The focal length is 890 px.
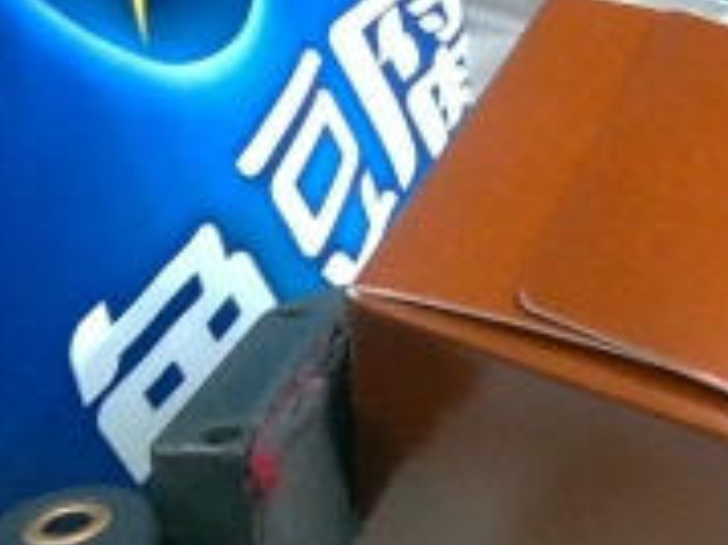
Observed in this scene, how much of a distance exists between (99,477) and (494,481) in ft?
0.191

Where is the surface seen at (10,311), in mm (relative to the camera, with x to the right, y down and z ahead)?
(-37, 4, 104)

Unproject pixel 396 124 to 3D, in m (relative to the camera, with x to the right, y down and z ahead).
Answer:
(0.007, -0.028, 0.174)

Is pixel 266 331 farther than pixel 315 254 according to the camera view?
No

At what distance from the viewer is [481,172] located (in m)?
0.088

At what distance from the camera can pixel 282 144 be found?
0.143 metres

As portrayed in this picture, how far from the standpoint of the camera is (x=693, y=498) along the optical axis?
0.241 ft

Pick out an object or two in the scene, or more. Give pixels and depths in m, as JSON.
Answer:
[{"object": "brown box", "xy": [656, 449], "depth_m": 0.072}]

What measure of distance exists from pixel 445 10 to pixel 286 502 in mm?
134

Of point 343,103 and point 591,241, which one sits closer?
point 591,241

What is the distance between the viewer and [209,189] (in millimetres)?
129

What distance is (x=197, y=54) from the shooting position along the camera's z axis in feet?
0.420

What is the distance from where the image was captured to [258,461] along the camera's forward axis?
73 mm

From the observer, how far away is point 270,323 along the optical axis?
0.099 metres

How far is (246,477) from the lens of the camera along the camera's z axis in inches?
2.85

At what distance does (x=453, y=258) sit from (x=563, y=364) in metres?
0.014

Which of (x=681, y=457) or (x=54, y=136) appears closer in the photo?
(x=681, y=457)

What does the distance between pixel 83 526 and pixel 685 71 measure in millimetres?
78
